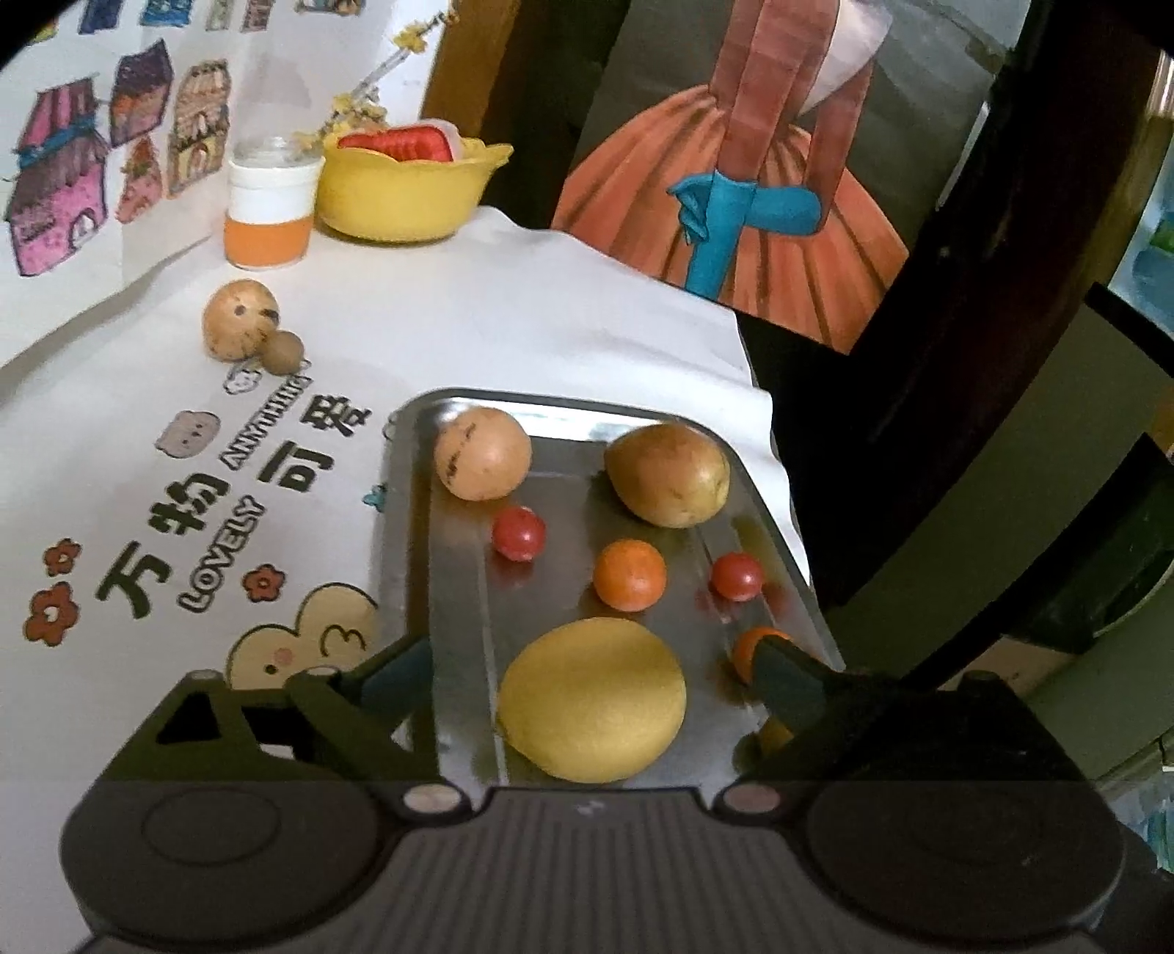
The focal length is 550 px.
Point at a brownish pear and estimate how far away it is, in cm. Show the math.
Pixel: (668, 475)
Opposite edges: (619, 499), (722, 450)
Size in the image = √((722 − 619)² + (499 − 450)²) = 114 px
Actual size ≈ 5.8 cm
Distance = focal length × actual size / size in the image = 550 × 5.8 / 114 = 28.0 cm
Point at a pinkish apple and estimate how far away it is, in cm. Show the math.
Pixel: (481, 453)
Opposite edges: (434, 454), (532, 454)
Size in the image = 532 − 434 = 98 px
Actual size ≈ 4.8 cm
Distance = focal length × actual size / size in the image = 550 × 4.8 / 98 = 26.9 cm
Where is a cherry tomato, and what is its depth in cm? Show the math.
Pixel: (519, 533)
Opposite edges: (514, 562), (522, 506)
Size in the image = √((522 − 514)² + (562 − 506)²) = 57 px
Actual size ≈ 2.5 cm
Distance = focal length × actual size / size in the image = 550 × 2.5 / 57 = 24.1 cm
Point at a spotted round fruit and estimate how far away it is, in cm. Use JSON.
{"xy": [239, 321], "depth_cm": 26.0}
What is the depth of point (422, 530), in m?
0.238
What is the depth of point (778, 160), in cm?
70.4
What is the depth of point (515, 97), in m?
0.595
